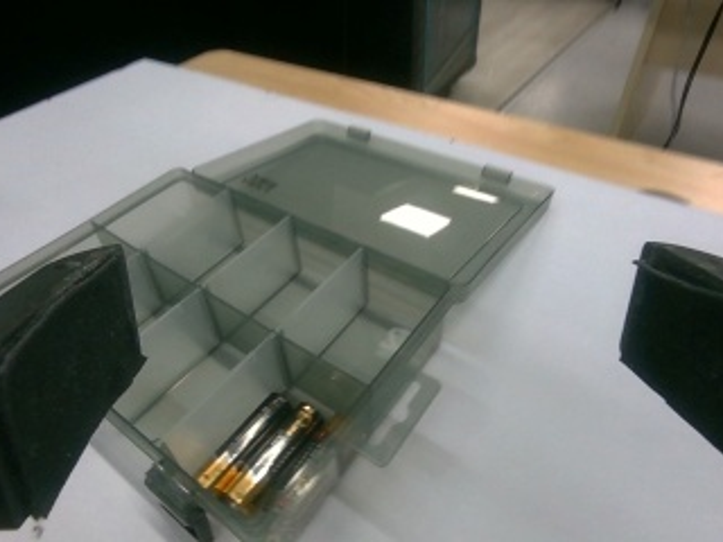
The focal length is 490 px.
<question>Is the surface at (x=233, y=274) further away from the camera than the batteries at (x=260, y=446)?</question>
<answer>Yes.</answer>
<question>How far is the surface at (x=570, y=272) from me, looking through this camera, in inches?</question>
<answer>11.1 inches.</answer>
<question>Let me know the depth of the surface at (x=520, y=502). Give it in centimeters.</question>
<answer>19.2 centimeters.</answer>
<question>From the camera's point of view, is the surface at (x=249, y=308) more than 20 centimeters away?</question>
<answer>Yes.</answer>
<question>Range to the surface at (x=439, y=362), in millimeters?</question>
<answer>242 millimeters.</answer>
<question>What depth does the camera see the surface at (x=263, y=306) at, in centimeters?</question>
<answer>27.1 centimeters.</answer>
